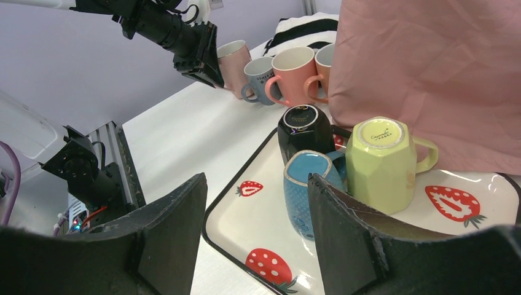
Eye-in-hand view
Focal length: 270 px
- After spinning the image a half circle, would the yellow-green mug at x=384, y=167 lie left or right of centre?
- Left
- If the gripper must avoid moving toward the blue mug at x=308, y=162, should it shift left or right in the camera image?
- Left
